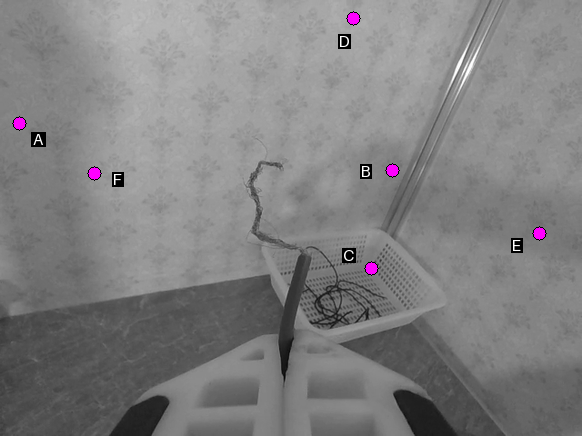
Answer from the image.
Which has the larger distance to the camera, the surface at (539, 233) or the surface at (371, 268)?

The surface at (371, 268) sits farther back.

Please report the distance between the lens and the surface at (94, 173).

Depth: 0.548 meters.

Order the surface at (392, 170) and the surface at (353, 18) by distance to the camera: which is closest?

The surface at (353, 18) is the nearer one.

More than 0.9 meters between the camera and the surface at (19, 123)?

No.

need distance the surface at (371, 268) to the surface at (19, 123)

It's about 0.775 meters.

